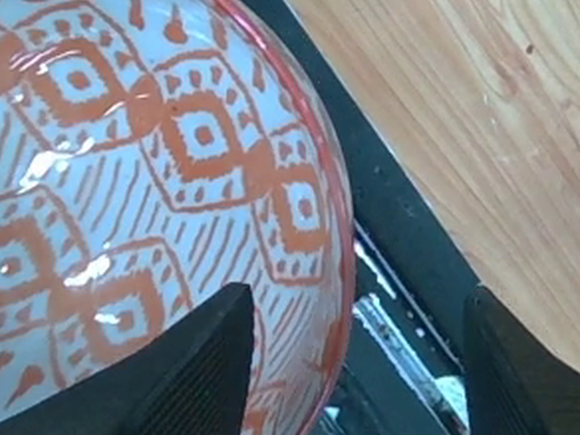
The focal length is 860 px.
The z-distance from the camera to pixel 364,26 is 357 mm.
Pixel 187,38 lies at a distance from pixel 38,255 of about 66 mm.
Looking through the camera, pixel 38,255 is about 208 mm away.
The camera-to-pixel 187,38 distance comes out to 177 mm.
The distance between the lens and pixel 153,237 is 205 mm.
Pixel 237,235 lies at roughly 195 mm from the camera.
